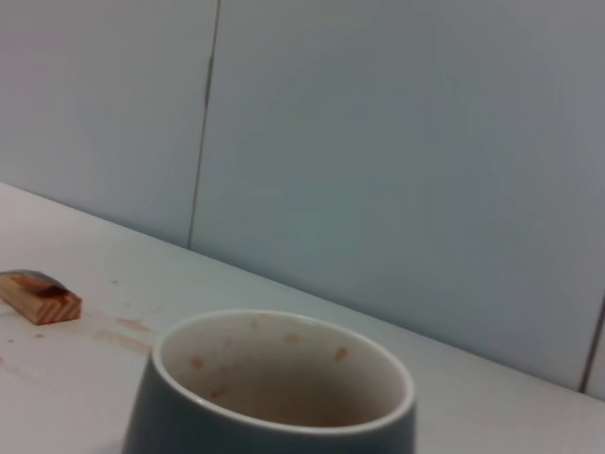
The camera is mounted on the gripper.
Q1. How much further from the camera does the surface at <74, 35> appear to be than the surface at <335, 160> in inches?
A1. 5.6 inches

